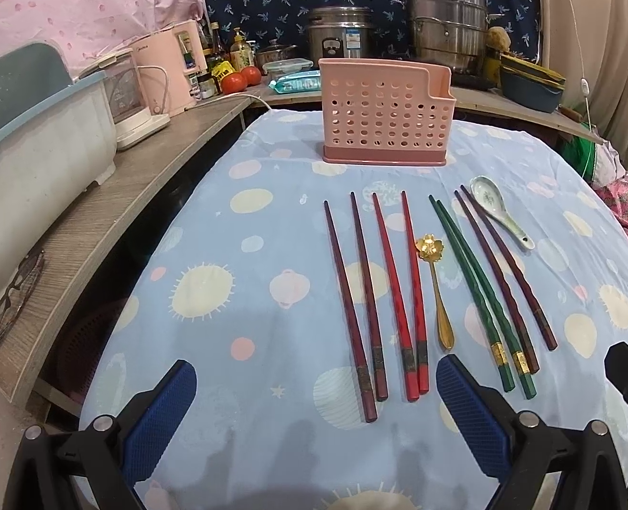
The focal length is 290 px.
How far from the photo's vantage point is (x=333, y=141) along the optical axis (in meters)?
0.391

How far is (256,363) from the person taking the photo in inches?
8.05

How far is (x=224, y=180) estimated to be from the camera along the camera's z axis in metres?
0.398

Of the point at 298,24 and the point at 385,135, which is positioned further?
the point at 298,24

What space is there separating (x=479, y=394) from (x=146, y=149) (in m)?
0.591

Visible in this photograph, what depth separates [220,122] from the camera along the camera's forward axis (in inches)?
20.07

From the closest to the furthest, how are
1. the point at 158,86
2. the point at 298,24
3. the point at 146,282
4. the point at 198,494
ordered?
1. the point at 198,494
2. the point at 146,282
3. the point at 158,86
4. the point at 298,24

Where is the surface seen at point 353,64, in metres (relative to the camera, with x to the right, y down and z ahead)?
(0.049, -0.235, 0.305)

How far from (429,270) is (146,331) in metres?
0.267

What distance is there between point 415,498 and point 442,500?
0.061ft

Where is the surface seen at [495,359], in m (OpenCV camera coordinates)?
(0.141, 0.079, 0.185)

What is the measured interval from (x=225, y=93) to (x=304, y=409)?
0.916m

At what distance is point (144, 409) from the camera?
0.070 metres

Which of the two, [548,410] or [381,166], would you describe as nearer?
[548,410]

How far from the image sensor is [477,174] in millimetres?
375

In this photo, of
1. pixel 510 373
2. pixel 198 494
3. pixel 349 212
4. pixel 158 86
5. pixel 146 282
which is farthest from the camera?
pixel 158 86

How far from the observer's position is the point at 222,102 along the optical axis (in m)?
0.637

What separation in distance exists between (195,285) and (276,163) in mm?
224

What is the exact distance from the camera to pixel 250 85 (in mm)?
872

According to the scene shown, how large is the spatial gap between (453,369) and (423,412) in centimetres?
10.1

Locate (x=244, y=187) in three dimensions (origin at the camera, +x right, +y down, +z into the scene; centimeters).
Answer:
(-9.2, -9.0, 37.8)

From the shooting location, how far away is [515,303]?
0.700ft
